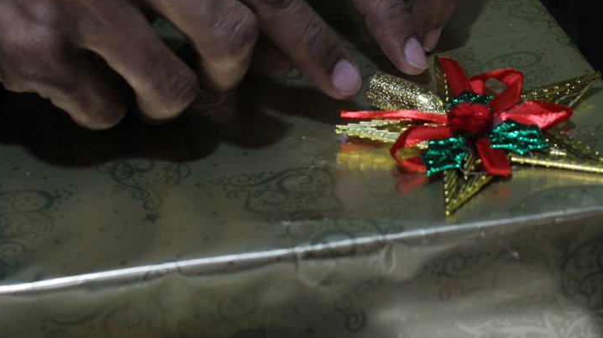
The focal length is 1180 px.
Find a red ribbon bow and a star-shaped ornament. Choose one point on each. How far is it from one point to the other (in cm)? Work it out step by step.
Red ribbon bow: pixel (470, 115), depth ~ 51.7 cm
Star-shaped ornament: pixel (475, 127), depth ~ 51.7 cm
Difference in the image plane ~ 0.6 cm
Depth difference = 51.7 - 51.7 = 0.0 cm
Straight-line distance = sqrt(difference in the image plane**2 + depth difference**2) = sqrt(0.6**2 + 0.0**2) = 0.6 cm
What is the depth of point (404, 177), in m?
0.51
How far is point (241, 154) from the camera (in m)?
0.53
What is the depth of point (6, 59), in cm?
50.3
